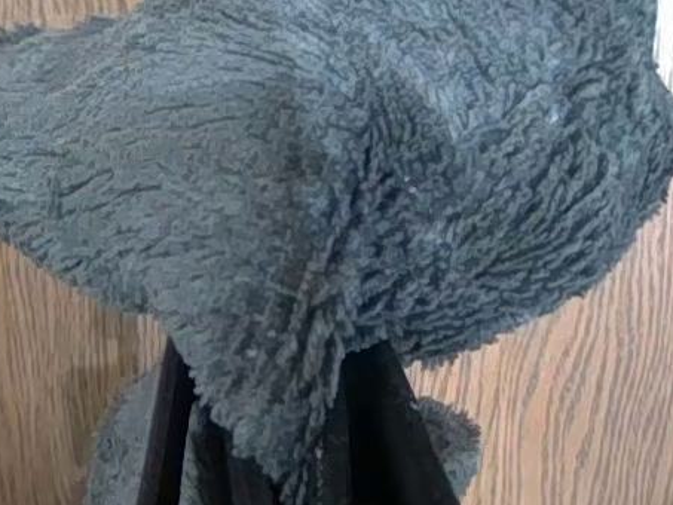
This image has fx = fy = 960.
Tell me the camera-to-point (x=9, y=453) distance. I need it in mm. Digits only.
506
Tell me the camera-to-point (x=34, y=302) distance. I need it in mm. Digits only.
484
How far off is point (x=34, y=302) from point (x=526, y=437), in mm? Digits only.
279
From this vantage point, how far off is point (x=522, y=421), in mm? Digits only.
542
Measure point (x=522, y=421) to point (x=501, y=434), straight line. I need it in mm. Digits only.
13
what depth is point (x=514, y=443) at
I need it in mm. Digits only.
545
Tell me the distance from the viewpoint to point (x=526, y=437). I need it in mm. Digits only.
546
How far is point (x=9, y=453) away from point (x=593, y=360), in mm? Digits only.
322
